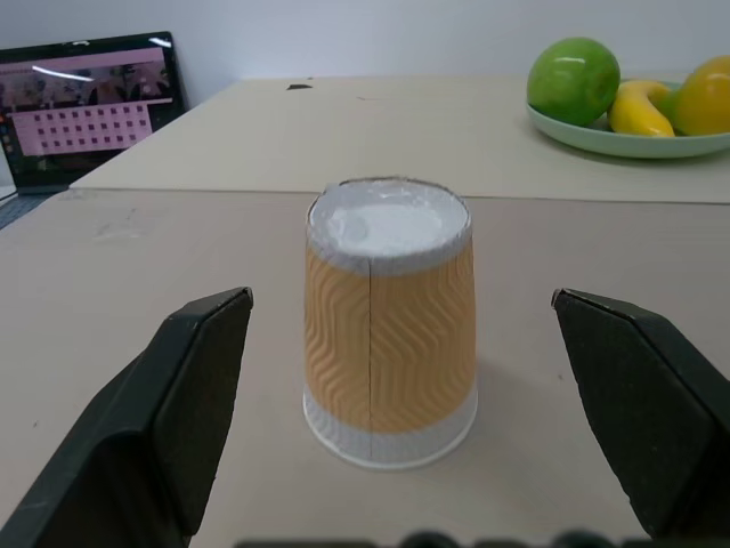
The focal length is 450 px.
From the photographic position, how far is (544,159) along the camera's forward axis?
1.230 ft

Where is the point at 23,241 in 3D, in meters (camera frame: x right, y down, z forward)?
(-0.240, -0.026, 0.314)

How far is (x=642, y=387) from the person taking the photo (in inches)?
2.86

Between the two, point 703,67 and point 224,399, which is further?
point 703,67

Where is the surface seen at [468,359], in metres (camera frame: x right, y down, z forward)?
(0.036, 0.029, 0.160)

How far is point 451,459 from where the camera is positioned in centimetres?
16.0

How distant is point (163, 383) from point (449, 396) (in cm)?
11.2

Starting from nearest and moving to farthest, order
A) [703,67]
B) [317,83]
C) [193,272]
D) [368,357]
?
[368,357] → [193,272] → [703,67] → [317,83]

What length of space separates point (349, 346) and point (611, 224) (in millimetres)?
223

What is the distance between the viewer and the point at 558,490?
0.483ft

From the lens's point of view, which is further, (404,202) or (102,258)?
(102,258)

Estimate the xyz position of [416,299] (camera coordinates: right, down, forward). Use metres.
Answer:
(0.015, 0.006, 0.132)

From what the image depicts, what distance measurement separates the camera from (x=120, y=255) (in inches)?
11.48

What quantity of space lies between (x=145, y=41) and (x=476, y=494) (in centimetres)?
77.5

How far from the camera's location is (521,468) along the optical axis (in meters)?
0.156

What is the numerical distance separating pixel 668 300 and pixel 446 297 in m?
0.153

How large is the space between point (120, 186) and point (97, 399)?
0.380m

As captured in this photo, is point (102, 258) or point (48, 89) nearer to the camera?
point (102, 258)

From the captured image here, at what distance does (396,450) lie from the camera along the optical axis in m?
0.160

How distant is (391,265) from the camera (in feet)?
0.413

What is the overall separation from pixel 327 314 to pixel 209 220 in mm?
214

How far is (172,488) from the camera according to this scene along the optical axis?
64 millimetres

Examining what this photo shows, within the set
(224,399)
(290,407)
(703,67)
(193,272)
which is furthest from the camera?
(703,67)
